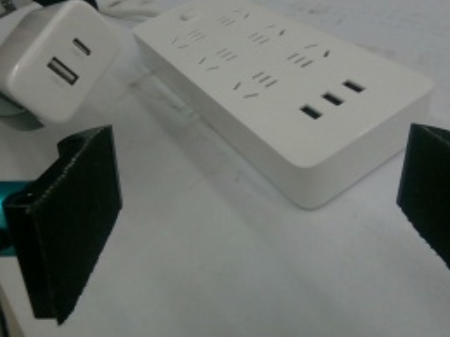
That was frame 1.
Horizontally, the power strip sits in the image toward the right.
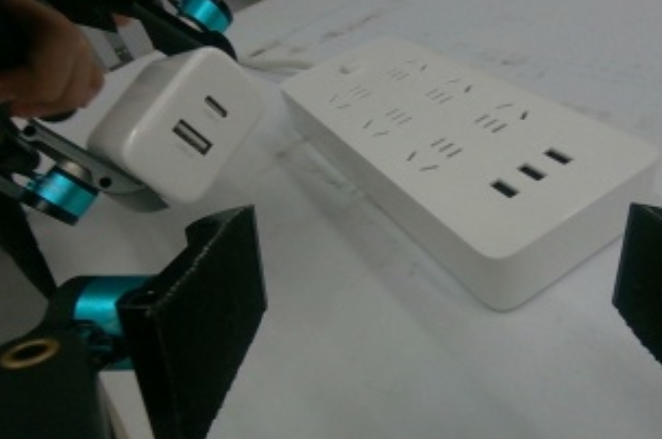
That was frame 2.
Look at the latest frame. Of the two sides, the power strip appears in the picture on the right.
